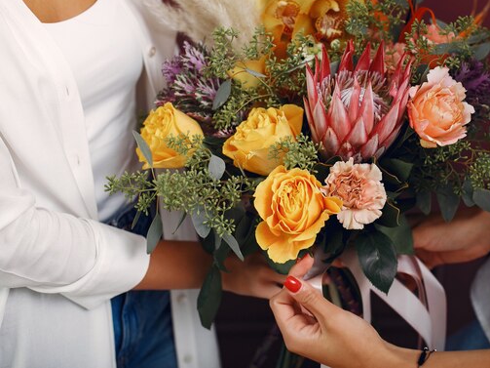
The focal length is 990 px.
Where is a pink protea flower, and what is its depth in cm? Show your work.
Pixel: (357, 104)
Edges: (326, 158), (383, 45)
Size in pixels = √((383 - 326)² + (158 - 45)²) = 127 px
Actual size ≈ 12.9 cm
Depth = focal length · actual size / size in pixels = 990 · 12.9 / 127 = 100.6 cm
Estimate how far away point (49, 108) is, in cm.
108.5
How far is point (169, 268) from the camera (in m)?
1.180
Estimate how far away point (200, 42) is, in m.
1.131
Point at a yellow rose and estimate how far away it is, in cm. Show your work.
Pixel: (291, 212)
Edges: (276, 262), (304, 170)
Size in pixels = √((304 - 276)² + (262 - 170)²) = 96 px
Actual size ≈ 9.5 cm
Depth = focal length · actual size / size in pixels = 990 · 9.5 / 96 = 98.0 cm
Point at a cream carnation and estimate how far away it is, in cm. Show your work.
Pixel: (357, 192)
Edges: (345, 162), (367, 224)
Size in pixels = √((367 - 345)² + (224 - 162)²) = 66 px
Actual size ≈ 6.6 cm
Depth = focal length · actual size / size in pixels = 990 · 6.6 / 66 = 99.0 cm
